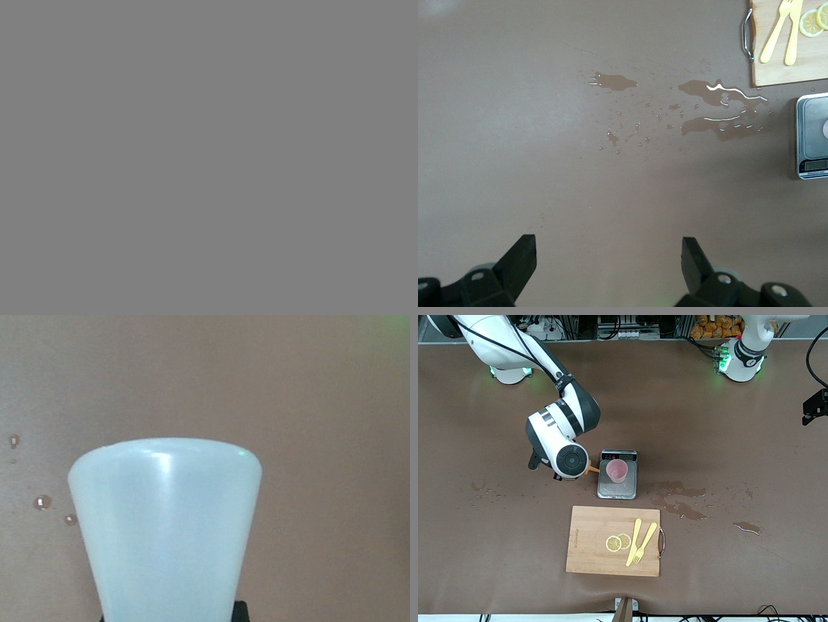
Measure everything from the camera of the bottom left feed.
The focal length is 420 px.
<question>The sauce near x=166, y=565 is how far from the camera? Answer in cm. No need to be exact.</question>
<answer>13 cm</answer>
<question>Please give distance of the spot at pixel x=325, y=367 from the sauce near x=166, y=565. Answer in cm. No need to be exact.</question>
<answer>35 cm</answer>
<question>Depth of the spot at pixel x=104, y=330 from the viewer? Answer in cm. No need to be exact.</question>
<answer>37 cm</answer>
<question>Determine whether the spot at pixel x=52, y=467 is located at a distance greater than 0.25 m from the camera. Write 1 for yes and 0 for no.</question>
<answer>1</answer>
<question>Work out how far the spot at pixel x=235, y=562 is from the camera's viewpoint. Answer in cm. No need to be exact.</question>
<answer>14 cm</answer>
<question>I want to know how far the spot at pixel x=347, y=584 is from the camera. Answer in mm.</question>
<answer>365 mm</answer>
